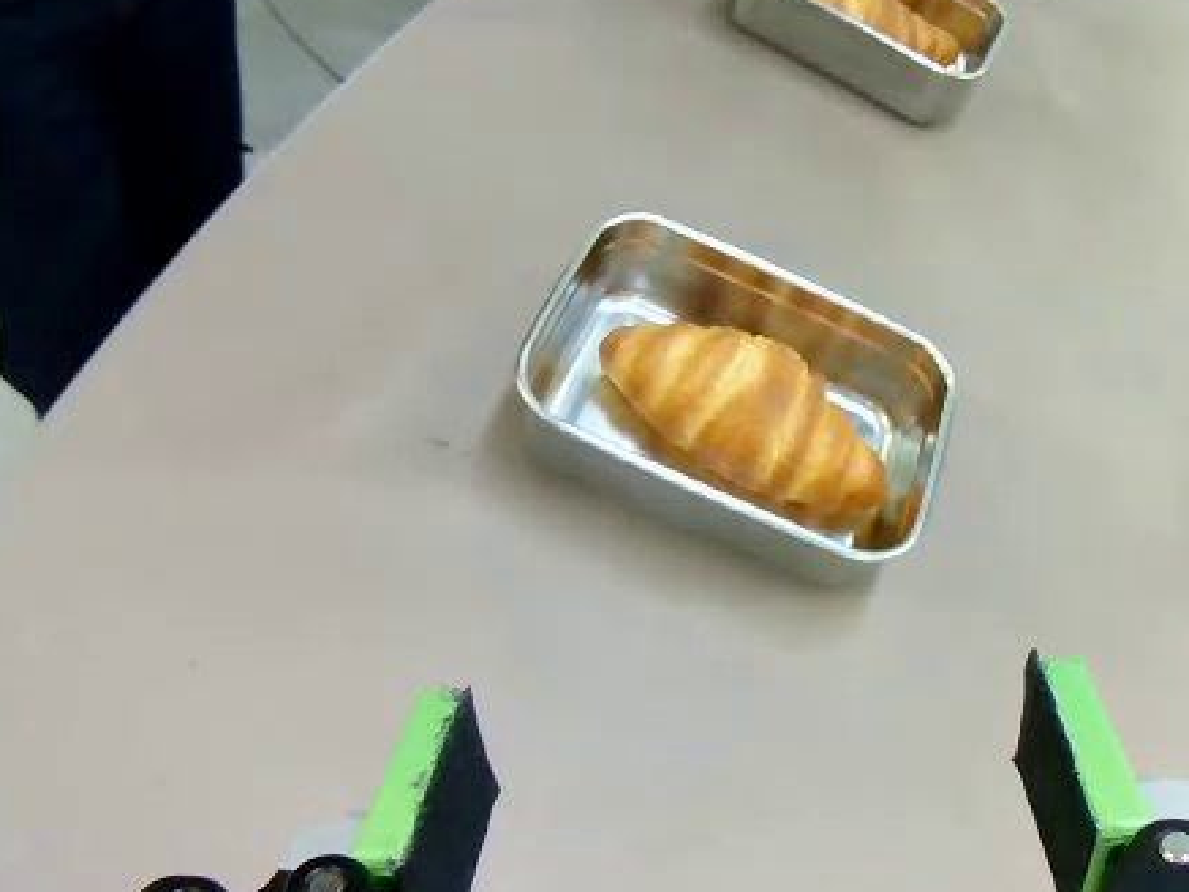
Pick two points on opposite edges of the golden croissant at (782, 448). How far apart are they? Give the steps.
Actual span ~ 13.1 cm
Edge pixels: (659, 326), (858, 524)
Apparent span = sqrt((858 - 659)**2 + (524 - 326)**2) = 281 px
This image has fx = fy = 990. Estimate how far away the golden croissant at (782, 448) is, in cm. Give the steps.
Depth = focal length * actual span / apparent span = 990 * 13.1 / 281 = 46.2 cm
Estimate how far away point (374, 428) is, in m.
0.43
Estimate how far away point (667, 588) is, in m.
0.43
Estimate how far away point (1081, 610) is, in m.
0.48
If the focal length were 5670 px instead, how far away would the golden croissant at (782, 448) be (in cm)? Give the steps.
Depth = focal length * actual span / apparent span = 5670 * 13.1 / 281 = 264.3 cm
